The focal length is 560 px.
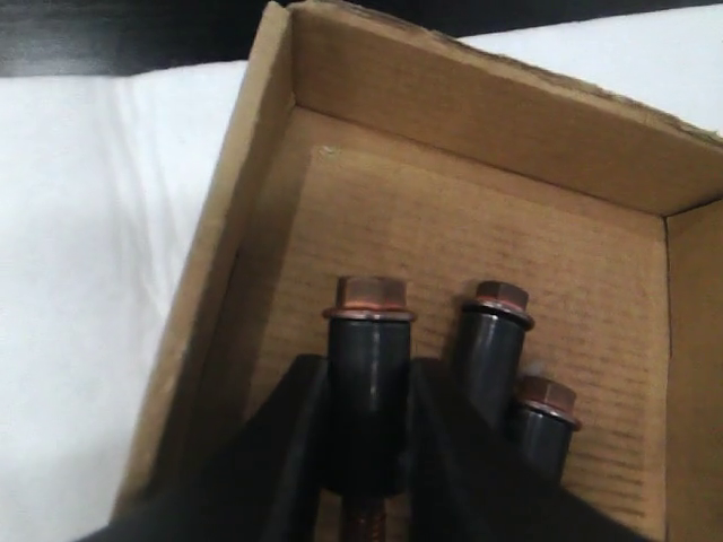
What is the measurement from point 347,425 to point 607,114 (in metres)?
0.112

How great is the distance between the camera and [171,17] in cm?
17.4

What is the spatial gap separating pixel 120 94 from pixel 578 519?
15.4 centimetres

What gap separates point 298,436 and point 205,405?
0.067 m

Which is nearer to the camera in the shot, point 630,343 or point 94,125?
point 94,125

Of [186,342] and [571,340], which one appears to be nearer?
[186,342]

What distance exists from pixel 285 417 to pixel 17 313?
9.0 centimetres

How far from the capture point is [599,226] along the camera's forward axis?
19.0 cm

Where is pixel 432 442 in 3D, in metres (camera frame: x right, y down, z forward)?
(0.011, 0.031, 0.088)

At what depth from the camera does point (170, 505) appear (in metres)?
0.065

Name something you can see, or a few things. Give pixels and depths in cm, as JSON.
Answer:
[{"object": "cardboard box", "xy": [486, 108], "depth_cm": 16.1}]

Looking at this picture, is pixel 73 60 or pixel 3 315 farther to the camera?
pixel 73 60

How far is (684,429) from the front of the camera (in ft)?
0.542

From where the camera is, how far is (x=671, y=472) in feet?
0.540

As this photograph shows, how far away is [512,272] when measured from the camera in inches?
7.00

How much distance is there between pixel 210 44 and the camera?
17.5 centimetres

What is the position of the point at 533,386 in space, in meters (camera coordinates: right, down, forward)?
(0.047, 0.038, 0.152)

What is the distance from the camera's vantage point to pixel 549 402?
0.149m
